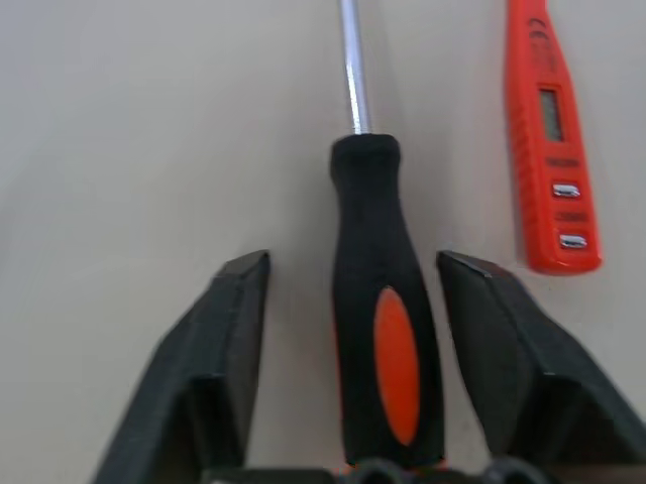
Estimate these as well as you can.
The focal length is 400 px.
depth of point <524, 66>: 12 centimetres
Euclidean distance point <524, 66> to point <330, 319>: 9 centimetres
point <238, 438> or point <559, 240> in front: point <238, 438>
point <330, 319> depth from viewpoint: 10 centimetres
